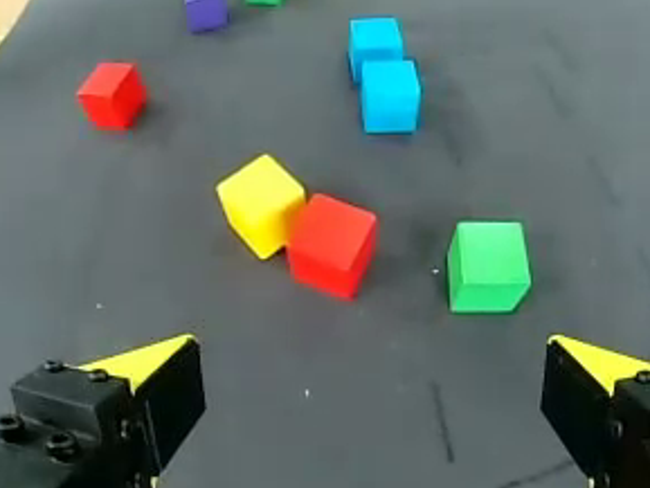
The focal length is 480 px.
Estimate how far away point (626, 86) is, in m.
0.320
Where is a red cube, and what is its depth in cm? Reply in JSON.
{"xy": [113, 93], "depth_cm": 24.8}
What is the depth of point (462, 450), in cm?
16.8
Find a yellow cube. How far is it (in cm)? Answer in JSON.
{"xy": [264, 199], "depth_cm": 20.4}
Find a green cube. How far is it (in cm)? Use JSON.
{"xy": [489, 266], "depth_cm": 19.0}
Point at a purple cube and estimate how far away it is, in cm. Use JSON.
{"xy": [208, 14], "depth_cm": 32.6}
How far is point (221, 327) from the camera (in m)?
0.196
